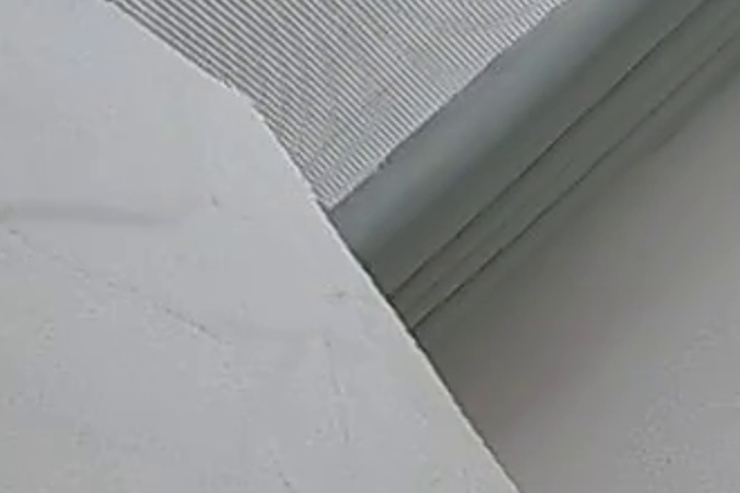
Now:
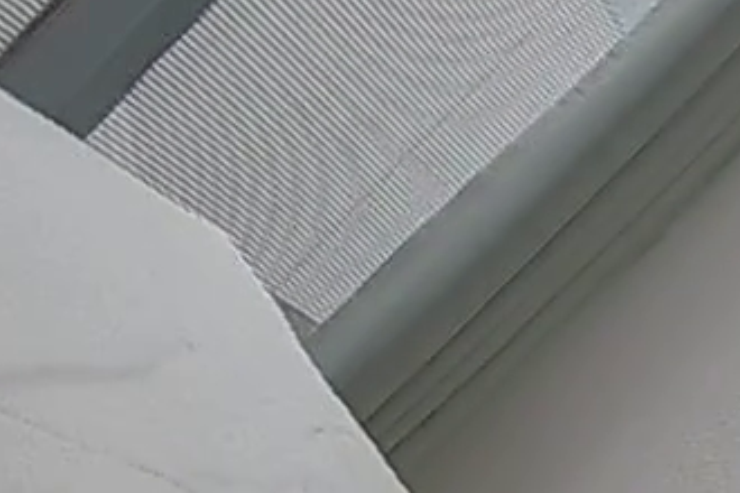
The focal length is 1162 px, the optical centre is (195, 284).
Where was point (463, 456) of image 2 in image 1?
[479, 339]
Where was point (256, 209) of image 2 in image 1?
[276, 84]
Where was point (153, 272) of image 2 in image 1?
[178, 128]
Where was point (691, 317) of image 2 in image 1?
[715, 202]
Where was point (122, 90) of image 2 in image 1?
out of view
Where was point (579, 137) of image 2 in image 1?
[609, 15]
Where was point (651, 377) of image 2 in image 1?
[673, 262]
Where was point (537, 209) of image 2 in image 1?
[564, 86]
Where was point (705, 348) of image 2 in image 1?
[728, 234]
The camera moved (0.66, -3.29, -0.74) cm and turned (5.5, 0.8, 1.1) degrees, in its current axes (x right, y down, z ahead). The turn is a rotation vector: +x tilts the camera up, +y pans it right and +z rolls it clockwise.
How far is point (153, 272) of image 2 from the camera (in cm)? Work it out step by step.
Same point in image 1: (178, 128)
Lens distortion: small
With the camera's turn undone = (178, 128) rotated by (-5.5, -0.8, -1.1) degrees = (160, 241)
Shift in y = 241 − 272 = -31 px
Pixels from centre = 241 − 284 = -43 px
Depth = (focal length × move down − pixels from centre × move ahead) ÷ shift = (1162 × (-3.29) − (-43) × (-0.74)) ÷ (-31) = (-3822.98 − 31.82) ÷ (-31) = -3854.8 ÷ (-31) = 124.3 cm
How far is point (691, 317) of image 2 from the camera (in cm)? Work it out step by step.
Same point in image 1: (715, 202)
Lens distortion: too large to triangulate
Depth ≈ 202.1 cm
